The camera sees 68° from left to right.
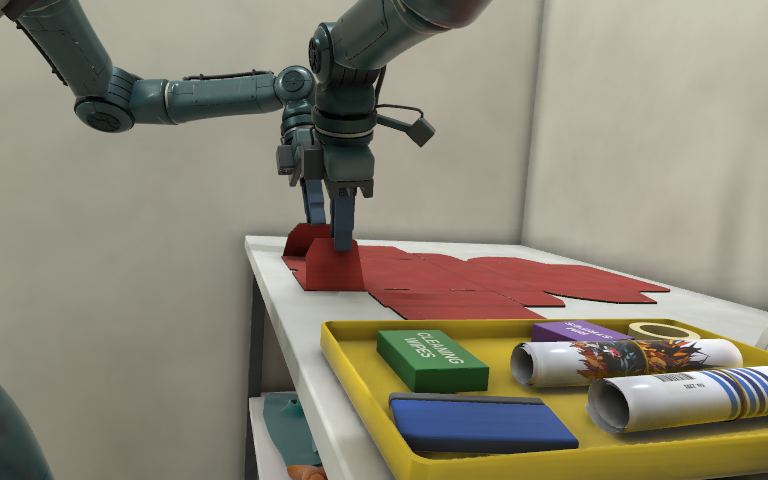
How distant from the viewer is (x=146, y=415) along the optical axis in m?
1.12

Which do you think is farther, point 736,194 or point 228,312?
point 228,312

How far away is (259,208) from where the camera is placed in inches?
44.33

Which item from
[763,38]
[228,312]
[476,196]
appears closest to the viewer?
[763,38]

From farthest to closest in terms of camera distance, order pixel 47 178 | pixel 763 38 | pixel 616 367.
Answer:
1. pixel 47 178
2. pixel 763 38
3. pixel 616 367

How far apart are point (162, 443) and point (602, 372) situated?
100.4 cm

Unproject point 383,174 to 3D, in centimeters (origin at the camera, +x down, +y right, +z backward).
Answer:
(-13.6, -0.1, -118.8)

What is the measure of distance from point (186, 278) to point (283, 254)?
0.34 metres

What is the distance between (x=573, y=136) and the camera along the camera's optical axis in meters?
1.12

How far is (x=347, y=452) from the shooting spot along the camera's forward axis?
0.915 feet

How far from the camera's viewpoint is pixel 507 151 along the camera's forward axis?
1.26 meters

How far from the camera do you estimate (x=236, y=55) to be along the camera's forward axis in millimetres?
1078

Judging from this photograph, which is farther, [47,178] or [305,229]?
[47,178]

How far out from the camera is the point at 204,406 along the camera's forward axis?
1145 millimetres

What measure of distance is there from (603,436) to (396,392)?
0.374 feet

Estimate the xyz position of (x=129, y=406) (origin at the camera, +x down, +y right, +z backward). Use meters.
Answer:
(0.321, -0.491, -1.105)

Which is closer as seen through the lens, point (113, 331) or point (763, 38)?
point (763, 38)

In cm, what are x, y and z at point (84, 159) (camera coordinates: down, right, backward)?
(-14.4, -53.8, -102.8)

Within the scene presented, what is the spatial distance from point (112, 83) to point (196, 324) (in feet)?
1.57

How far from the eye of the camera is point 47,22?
2.329ft

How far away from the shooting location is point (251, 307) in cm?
112.3

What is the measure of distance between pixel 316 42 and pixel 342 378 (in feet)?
1.12

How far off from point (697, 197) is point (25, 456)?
0.90 meters
